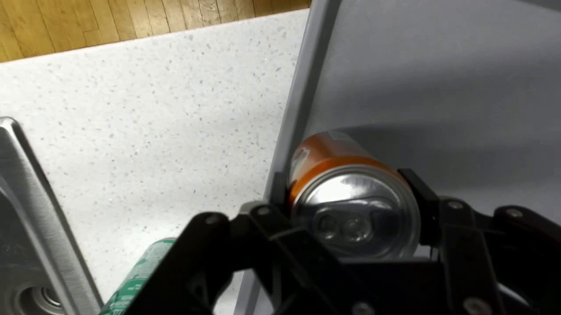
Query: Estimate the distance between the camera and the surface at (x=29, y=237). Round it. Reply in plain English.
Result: It's roughly 32 cm from the lens.
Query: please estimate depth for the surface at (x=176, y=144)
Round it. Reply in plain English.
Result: The surface at (x=176, y=144) sits about 28 cm away.
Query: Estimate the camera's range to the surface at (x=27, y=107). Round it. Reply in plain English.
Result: Somewhere near 27 cm.
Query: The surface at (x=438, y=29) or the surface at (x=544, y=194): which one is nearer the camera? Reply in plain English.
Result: The surface at (x=438, y=29), by the look of it.
